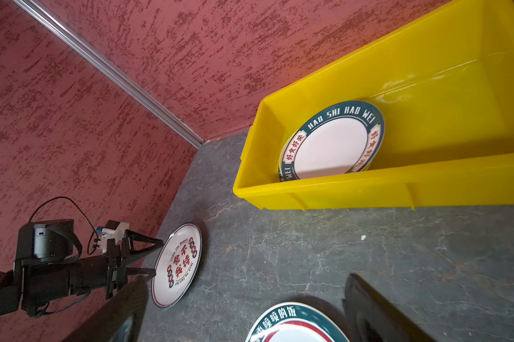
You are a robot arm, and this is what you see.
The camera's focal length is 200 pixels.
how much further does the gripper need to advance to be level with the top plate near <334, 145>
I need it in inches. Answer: 10.6 inches
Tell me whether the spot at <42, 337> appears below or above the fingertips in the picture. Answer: Below
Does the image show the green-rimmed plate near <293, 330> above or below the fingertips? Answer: Below
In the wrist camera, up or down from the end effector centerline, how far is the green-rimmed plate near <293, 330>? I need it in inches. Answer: Down: 8.6 inches
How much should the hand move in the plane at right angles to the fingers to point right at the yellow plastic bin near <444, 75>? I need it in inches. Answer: Right: 12.4 inches / up: 3.1 inches
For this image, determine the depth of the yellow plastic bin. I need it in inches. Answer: 12.3 inches
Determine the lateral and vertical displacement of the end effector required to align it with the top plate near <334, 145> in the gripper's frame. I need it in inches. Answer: Right: 6.1 inches / down: 0.9 inches
